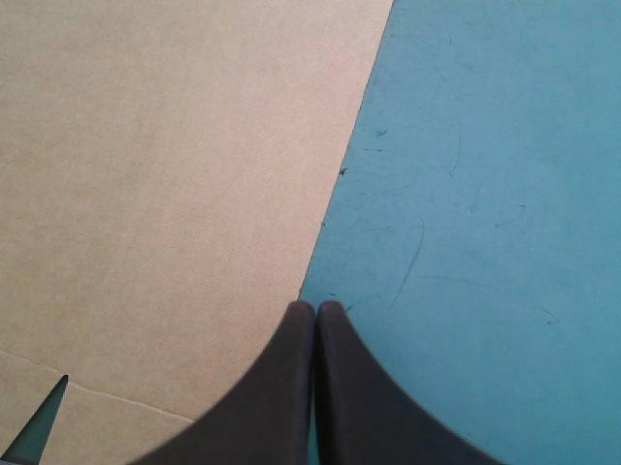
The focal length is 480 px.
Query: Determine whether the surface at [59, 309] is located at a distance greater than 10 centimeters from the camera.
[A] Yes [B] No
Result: A
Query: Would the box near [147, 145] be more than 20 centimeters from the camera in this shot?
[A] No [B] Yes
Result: B
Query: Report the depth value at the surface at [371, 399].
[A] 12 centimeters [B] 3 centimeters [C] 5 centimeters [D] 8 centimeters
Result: D
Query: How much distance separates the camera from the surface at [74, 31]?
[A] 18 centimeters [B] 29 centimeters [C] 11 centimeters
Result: B
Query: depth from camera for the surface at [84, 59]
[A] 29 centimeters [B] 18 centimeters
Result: A
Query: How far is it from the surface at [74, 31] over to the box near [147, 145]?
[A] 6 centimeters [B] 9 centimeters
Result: B
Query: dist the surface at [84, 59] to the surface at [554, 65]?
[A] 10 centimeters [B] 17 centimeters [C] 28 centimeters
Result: C
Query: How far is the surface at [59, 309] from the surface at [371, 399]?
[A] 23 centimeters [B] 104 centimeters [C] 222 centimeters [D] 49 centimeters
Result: A
